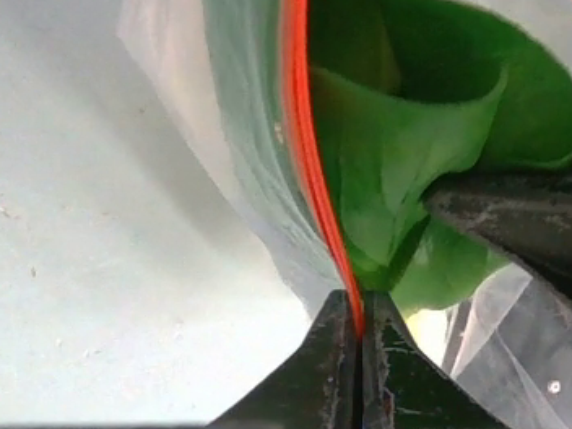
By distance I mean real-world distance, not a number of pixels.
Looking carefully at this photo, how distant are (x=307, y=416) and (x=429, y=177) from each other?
0.078 metres

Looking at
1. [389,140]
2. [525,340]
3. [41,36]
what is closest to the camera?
[389,140]

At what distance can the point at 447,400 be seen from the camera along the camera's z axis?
0.087m

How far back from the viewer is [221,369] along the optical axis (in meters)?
0.357

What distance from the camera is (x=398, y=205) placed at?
150 millimetres

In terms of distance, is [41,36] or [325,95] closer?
[325,95]

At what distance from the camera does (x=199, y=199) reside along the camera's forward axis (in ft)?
1.147

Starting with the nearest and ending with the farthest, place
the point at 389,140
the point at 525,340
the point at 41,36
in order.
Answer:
the point at 389,140 → the point at 41,36 → the point at 525,340

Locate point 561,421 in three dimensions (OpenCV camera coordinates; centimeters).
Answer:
(18.4, 13.8, 44.5)

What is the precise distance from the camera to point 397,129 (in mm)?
134

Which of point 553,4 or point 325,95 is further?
point 553,4

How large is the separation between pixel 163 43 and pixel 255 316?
142 mm

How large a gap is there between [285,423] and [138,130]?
0.271m

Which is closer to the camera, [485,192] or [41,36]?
[485,192]

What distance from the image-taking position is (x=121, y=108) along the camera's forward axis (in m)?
0.333

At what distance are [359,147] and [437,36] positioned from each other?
2.7cm

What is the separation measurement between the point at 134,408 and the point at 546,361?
26.0 cm

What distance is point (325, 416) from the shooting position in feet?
0.272

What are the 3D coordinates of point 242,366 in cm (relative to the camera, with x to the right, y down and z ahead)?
(-2.1, 7.7, 36.1)

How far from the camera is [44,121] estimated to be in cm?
32.0

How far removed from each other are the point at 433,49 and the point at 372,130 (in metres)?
0.021

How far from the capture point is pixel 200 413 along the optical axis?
35.3 cm

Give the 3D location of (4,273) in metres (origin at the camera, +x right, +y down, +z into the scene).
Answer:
(-0.119, 0.026, 0.316)
